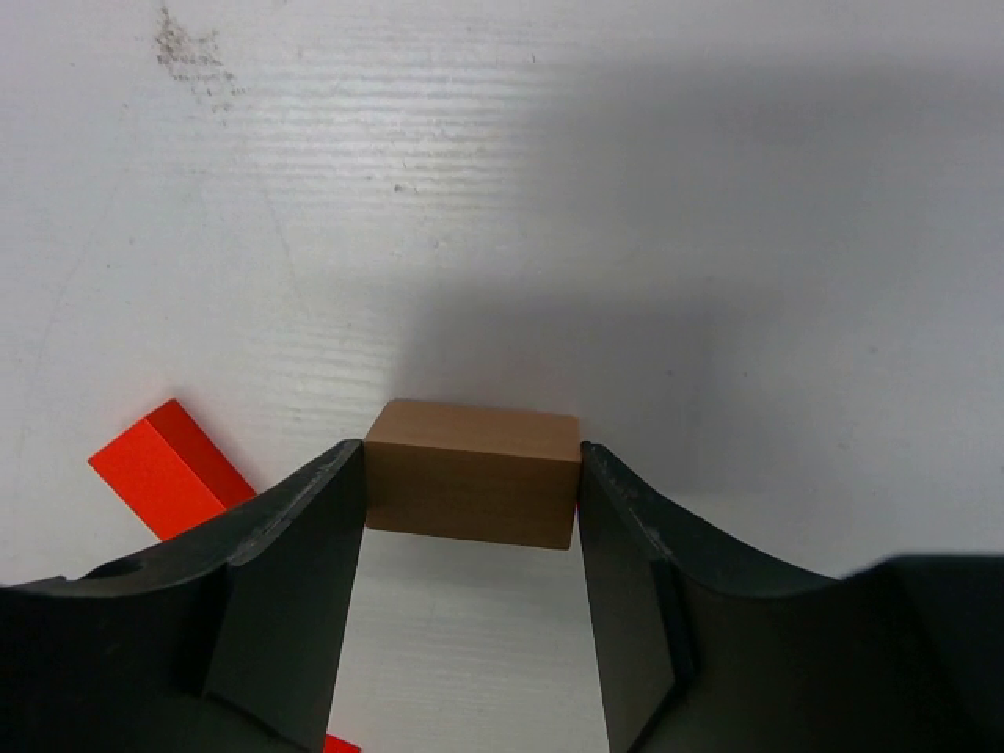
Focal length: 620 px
If things can only be pushed rightward in the camera's view, which of the red block near (168, 471) or the tan block near (455, 471) should be pushed to widen the gap between them? Answer in JSON.
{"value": "the tan block"}
Suppose the image is cut down the middle and the two halves trade places. Would the red block near (168, 471) then sit in the right-hand half? Answer in JSON.
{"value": "yes"}
